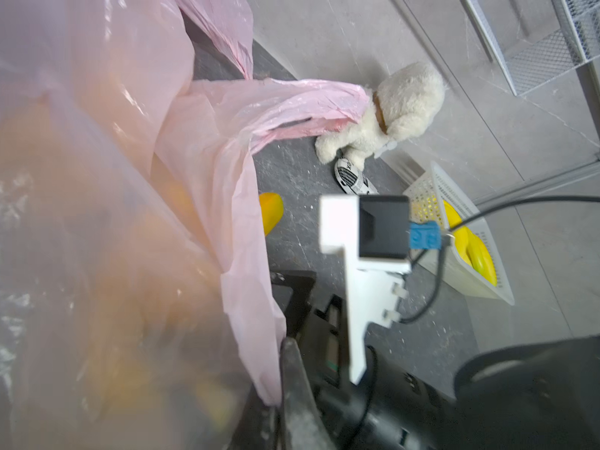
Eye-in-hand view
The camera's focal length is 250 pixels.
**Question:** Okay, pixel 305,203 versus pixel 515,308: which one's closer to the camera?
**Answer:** pixel 305,203

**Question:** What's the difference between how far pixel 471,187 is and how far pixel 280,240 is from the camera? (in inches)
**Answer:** 18.7 inches

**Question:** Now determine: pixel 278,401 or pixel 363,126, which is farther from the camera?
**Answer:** pixel 363,126

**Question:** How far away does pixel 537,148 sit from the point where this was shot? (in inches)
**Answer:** 28.0 inches

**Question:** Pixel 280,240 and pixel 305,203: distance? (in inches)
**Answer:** 3.7 inches

